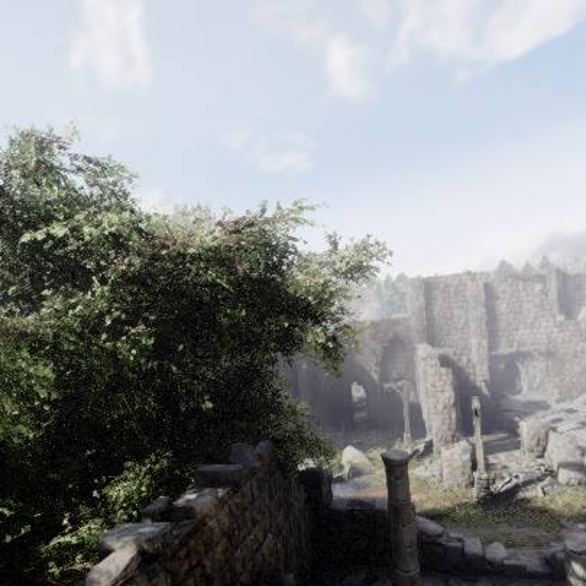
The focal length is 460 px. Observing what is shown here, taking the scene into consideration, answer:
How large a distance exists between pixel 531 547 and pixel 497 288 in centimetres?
2857

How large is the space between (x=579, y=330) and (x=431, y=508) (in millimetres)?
28113

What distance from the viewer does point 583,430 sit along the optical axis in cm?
3132

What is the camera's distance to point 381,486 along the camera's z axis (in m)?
23.9

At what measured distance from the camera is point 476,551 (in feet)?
39.1

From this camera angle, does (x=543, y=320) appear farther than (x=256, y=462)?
Yes

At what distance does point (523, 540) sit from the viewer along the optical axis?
1675 centimetres

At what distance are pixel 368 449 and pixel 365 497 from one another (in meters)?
9.45

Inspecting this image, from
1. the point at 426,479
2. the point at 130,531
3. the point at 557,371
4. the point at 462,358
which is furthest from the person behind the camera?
the point at 557,371

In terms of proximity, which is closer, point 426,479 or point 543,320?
point 426,479

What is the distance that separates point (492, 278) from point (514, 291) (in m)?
2.13

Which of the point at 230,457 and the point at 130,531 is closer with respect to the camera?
the point at 130,531

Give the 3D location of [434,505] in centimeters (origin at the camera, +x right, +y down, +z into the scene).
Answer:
(654, 994, 2104)

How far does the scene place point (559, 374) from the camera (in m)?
40.5

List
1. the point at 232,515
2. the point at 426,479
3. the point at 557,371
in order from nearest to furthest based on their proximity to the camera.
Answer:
the point at 232,515
the point at 426,479
the point at 557,371

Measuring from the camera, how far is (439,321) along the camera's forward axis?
42.7 m

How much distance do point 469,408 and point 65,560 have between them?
3070 cm

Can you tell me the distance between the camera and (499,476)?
22652 millimetres

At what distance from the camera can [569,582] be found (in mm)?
9258

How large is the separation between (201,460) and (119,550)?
403cm

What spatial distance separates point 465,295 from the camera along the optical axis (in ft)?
139

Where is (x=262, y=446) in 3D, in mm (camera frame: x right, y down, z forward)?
(-605, 3058, 8894)

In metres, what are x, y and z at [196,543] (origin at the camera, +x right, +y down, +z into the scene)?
(-1.30, 3.37, 5.91)
